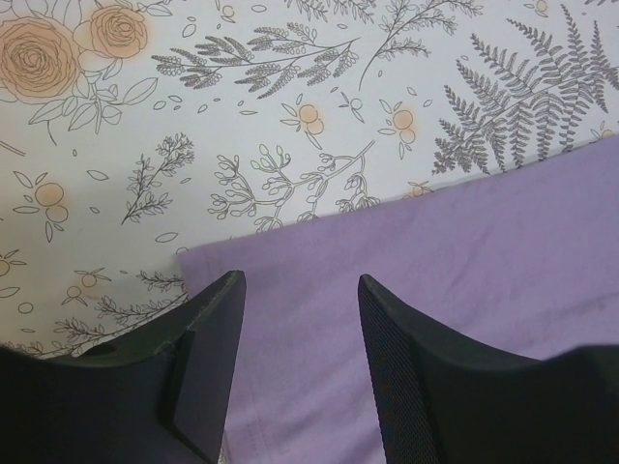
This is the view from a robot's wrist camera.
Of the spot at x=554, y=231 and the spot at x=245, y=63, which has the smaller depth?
the spot at x=245, y=63
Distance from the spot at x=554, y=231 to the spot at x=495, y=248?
4.8 cm
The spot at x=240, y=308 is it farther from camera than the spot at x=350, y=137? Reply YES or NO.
NO
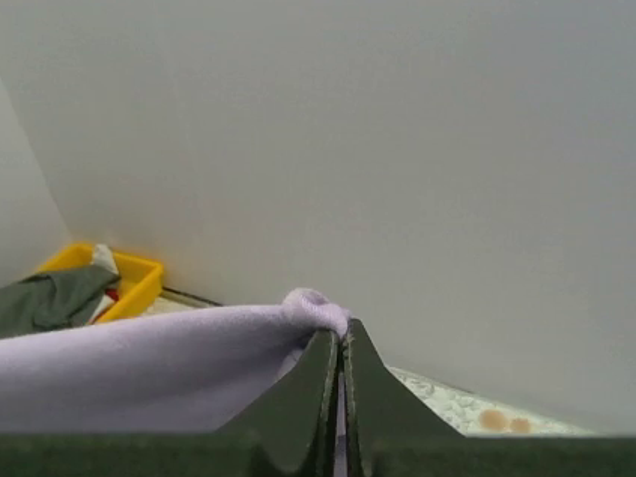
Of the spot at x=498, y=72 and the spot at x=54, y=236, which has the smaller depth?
the spot at x=498, y=72
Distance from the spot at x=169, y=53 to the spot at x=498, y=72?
47.6 cm
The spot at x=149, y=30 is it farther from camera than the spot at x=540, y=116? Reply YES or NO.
YES
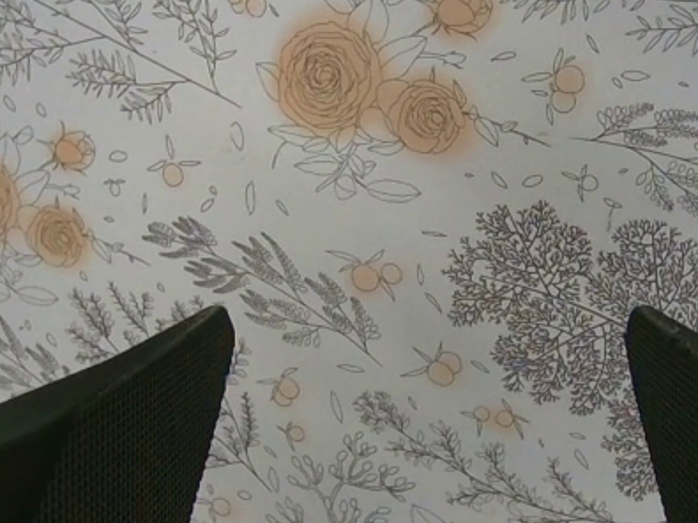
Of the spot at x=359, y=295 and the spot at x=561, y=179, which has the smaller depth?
the spot at x=561, y=179
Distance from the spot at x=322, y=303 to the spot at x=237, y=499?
10.3 cm
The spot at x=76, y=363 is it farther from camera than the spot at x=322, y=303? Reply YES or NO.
YES
